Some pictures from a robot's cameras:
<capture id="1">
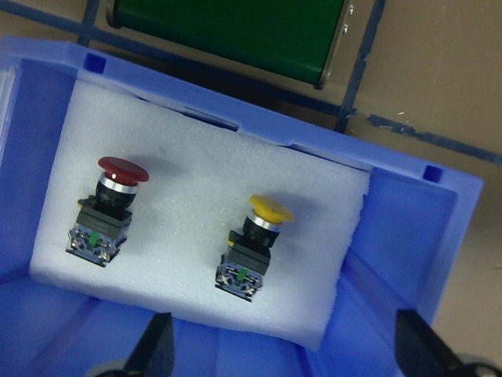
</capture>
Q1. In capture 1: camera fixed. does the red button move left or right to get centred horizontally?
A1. right

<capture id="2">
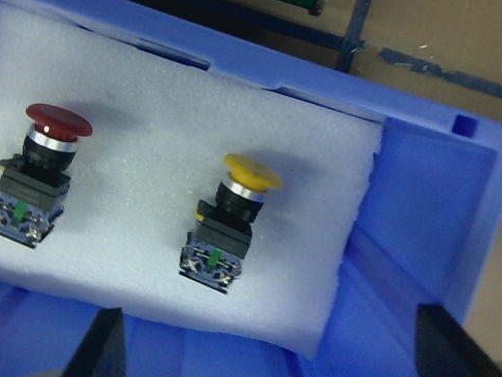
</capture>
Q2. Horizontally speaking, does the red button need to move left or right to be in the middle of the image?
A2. right

